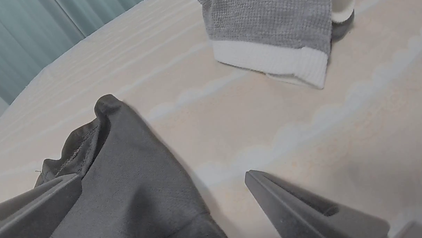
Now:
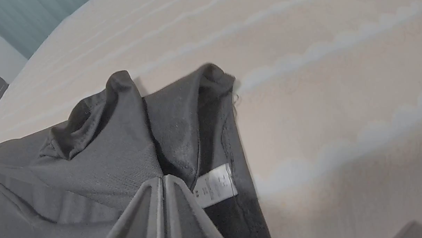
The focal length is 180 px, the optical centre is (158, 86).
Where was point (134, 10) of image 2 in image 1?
hidden
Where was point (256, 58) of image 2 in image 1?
out of view
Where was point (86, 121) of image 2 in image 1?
moved
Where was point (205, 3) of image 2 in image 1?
[261, 138]
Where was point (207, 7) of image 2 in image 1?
[272, 158]
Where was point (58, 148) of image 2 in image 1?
moved
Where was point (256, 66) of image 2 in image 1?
out of view
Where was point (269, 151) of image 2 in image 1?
out of view
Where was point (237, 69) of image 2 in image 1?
out of view
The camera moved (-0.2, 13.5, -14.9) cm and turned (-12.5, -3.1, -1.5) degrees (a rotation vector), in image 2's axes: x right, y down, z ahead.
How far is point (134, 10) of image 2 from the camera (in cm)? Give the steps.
Match in image 1: hidden, so can't triangulate
Depth by eye ≈ 40.5 cm
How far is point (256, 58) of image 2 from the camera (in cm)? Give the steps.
Match in image 1: out of view, so can't triangulate
Depth by eye ≈ 14.5 cm
